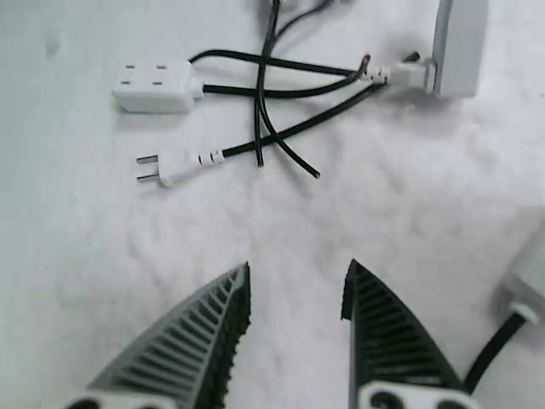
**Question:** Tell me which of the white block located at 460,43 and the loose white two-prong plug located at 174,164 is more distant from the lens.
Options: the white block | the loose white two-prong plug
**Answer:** the loose white two-prong plug

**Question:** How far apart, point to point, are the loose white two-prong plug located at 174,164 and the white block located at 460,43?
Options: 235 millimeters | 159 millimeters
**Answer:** 159 millimeters

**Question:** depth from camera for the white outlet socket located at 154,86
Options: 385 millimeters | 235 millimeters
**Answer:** 235 millimeters

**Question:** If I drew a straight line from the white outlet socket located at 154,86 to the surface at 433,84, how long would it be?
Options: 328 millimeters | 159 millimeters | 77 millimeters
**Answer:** 159 millimeters

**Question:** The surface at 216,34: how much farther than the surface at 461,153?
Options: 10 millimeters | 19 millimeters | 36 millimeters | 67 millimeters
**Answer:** 67 millimeters

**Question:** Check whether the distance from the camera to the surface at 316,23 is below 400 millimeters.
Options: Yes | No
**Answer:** Yes

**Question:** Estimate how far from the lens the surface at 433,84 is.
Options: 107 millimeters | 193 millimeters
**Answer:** 193 millimeters

